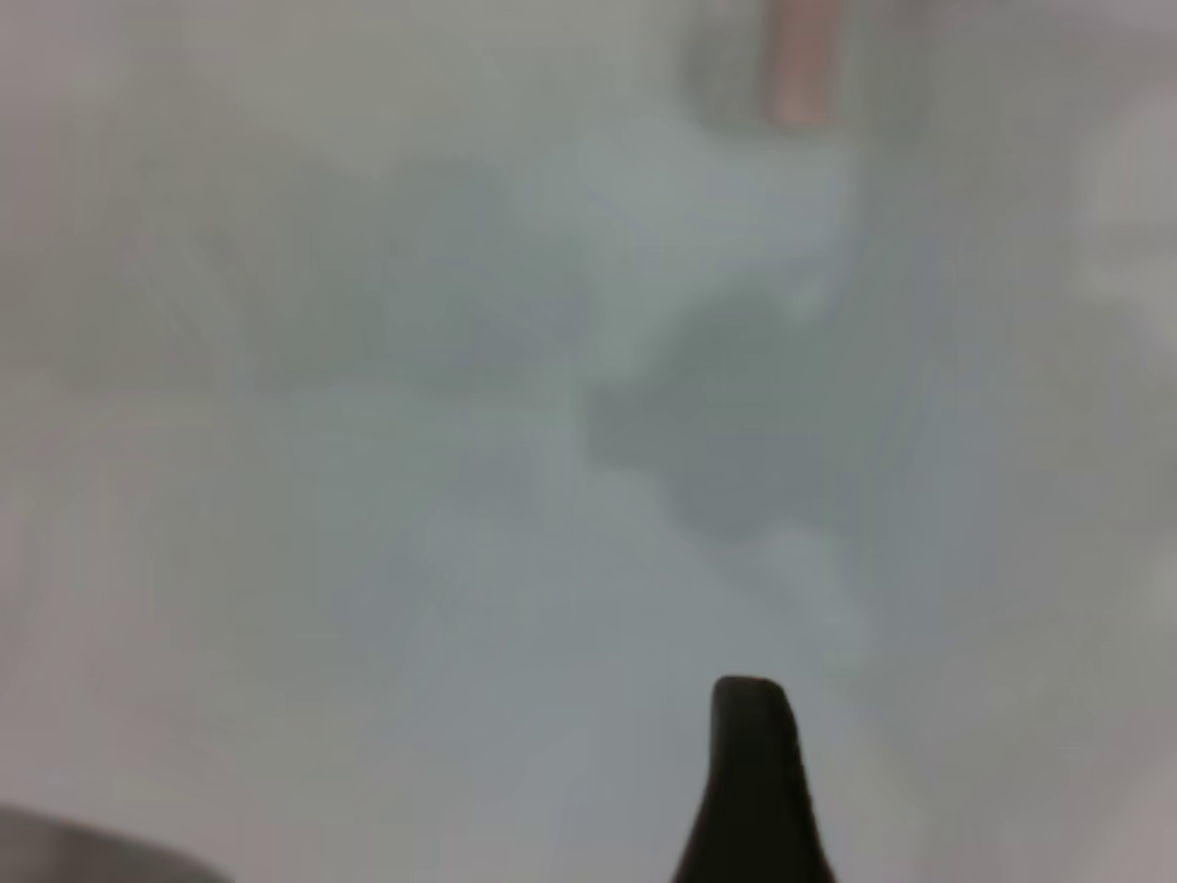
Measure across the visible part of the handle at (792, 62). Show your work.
Actual size ~ 1.6 cm
Opposite edges: (764, 61), (835, 64)
Size in the image = sqrt((835 - 764)**2 + (64 - 61)**2) = 71 px
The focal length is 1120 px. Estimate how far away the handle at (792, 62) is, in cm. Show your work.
Distance = focal length * actual size / size in the image = 1120 * 1.6 / 71 = 25.2 cm
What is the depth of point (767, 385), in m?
0.28
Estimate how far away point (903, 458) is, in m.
0.28
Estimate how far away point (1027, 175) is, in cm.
26.7
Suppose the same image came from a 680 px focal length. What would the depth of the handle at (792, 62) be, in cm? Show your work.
Distance = focal length * actual size / size in the image = 680 * 1.6 / 71 = 15.3 cm
